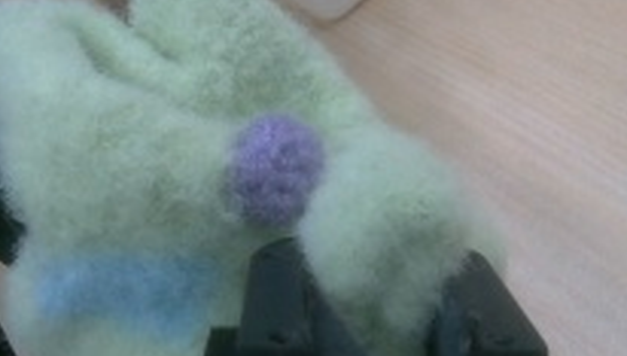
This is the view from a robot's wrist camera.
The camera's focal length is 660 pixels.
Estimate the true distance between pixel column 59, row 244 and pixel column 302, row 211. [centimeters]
3.5 centimeters
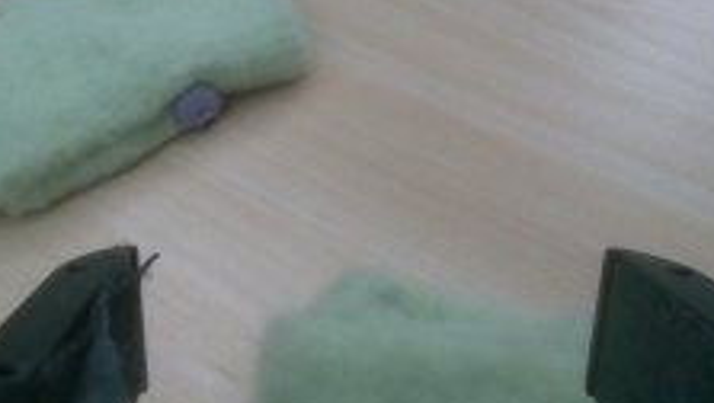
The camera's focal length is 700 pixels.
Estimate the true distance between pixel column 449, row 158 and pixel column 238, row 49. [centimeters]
6.7 centimeters
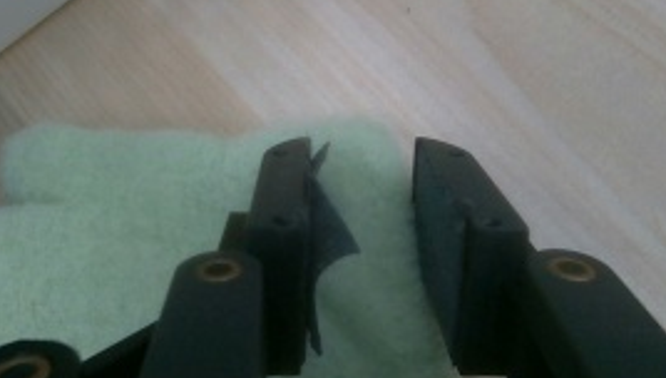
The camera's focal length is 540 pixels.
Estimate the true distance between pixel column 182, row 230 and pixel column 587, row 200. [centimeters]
8.6 centimeters
